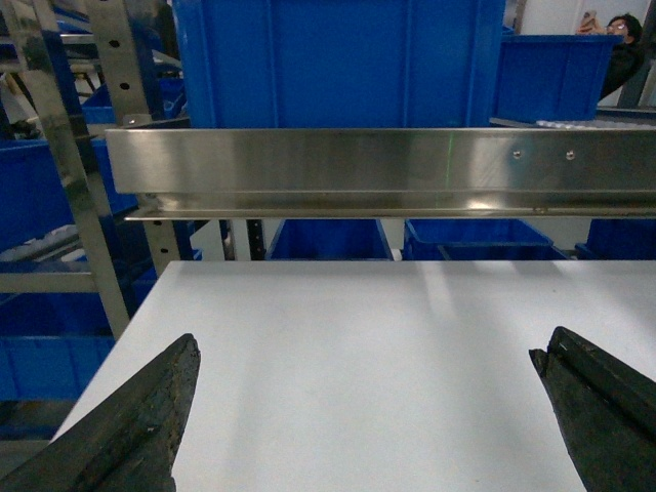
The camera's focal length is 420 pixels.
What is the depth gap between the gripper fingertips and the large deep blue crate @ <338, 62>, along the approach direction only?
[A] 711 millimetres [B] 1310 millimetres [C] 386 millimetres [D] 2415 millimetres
C

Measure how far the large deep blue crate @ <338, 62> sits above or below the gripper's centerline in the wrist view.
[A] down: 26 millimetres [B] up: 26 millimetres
B

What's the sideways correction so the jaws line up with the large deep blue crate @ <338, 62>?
Left: 6 millimetres

